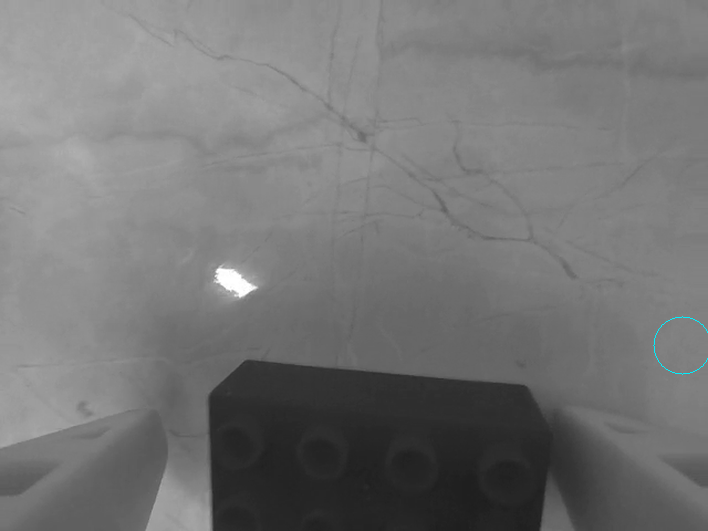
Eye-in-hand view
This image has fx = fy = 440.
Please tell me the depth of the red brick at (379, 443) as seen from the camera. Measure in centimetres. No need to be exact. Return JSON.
{"result_cm": 8}
